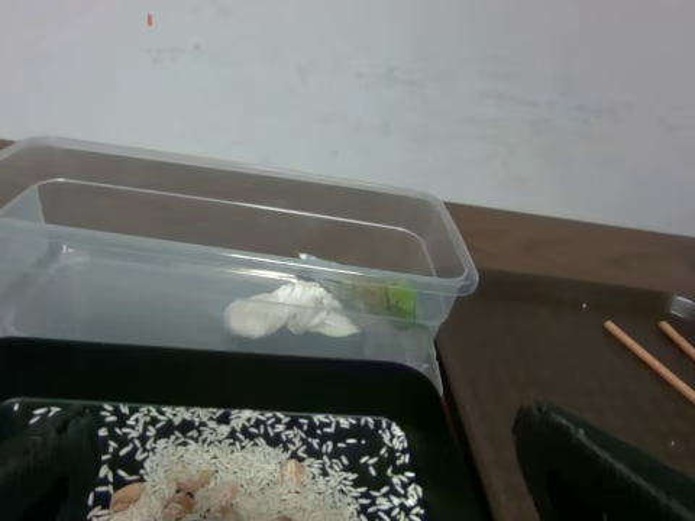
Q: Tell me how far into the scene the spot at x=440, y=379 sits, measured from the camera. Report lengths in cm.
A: It's roughly 34.2 cm from the lens.
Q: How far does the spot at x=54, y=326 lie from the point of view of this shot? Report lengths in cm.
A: 27.4 cm or so.
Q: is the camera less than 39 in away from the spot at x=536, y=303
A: Yep
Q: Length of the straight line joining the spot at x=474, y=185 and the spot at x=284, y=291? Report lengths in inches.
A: About 16.4 in.
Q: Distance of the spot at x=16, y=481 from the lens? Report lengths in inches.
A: Roughly 2.6 in.
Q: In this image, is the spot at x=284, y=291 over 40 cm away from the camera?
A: Nope
